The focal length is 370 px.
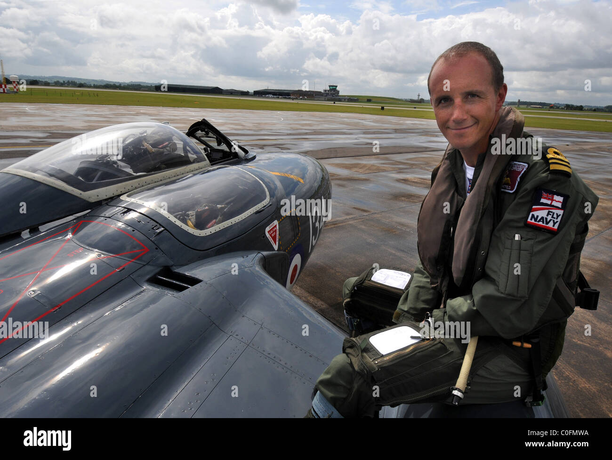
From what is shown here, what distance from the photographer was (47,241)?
3.32 meters

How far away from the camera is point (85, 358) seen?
7.79 feet

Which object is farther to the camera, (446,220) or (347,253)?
(347,253)

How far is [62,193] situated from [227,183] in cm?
166

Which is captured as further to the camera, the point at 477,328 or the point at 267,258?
the point at 267,258

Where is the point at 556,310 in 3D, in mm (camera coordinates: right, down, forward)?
(1188, 384, 1779)

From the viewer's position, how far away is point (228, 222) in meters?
4.00

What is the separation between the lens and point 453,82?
1.83 metres

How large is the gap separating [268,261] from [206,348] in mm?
1396

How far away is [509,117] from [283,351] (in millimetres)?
2079

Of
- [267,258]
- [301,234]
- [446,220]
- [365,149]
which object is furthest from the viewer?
[365,149]

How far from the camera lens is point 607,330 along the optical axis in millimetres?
5352

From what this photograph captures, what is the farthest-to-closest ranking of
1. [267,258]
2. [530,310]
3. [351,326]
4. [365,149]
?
[365,149]
[267,258]
[351,326]
[530,310]

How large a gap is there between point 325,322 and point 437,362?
1510mm

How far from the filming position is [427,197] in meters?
2.22

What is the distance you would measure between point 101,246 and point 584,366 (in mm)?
5567

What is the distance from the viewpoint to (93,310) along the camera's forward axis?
110 inches

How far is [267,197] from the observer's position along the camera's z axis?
15.4ft

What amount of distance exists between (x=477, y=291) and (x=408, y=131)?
3978 cm

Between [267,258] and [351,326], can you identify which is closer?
[351,326]

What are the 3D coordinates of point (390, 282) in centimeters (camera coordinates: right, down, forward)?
(70, 43, 309)

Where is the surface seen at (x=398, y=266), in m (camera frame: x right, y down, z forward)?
(1.72, 0.68, 6.99)

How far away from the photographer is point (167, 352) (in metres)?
2.53
